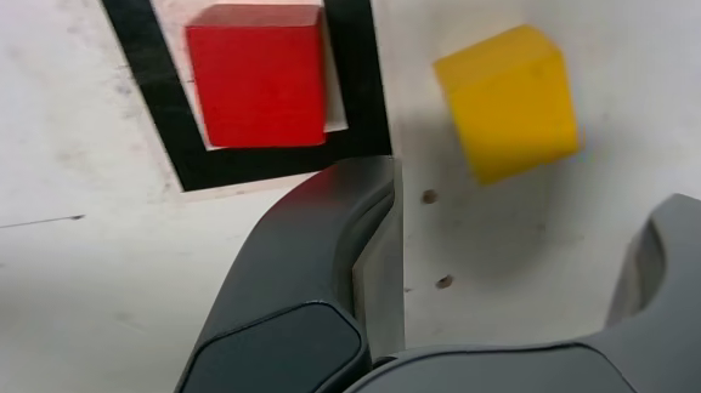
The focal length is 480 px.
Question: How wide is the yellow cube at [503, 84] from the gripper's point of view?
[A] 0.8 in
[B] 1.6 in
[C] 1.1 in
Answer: [B]

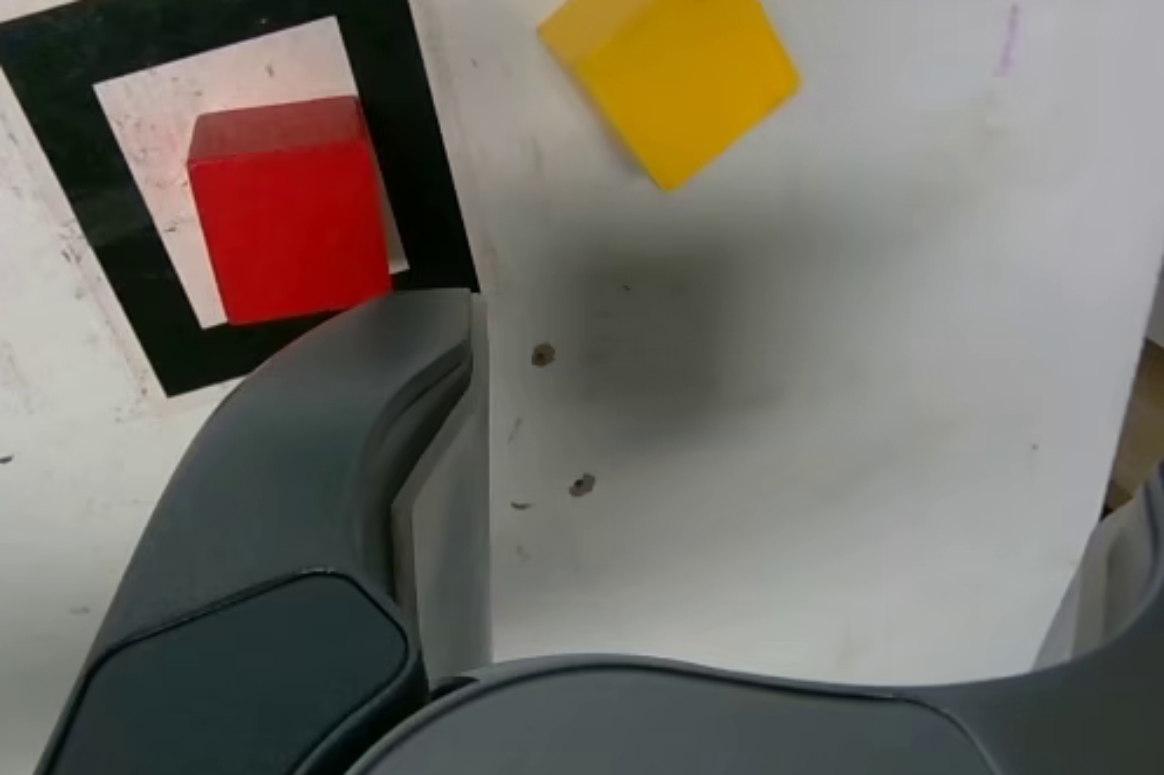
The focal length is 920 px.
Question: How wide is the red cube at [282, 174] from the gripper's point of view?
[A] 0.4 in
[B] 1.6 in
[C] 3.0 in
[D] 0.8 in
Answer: [B]

